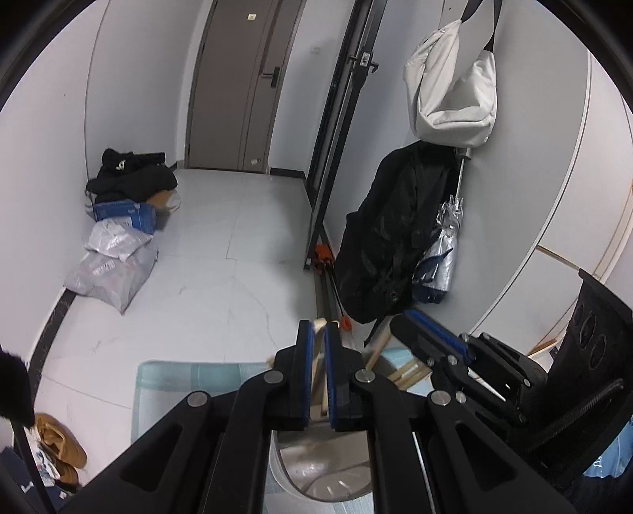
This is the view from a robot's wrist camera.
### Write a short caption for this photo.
A black gripper reaches over a pale container in an entryway with bags hanging on the wall.

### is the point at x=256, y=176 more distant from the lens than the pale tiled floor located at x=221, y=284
yes

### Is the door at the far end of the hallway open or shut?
The door at the far end is shut.

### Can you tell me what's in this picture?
A wide-angle view of a white-walled entryway shows a black gripper over a pale container holding wooden-looking sticks, with black and white bags hanging on the right, parcels and dark fabric piled on the left, brown shoes near the lower left, and a grey-brown door at the far end.

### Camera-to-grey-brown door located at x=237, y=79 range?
1.62m

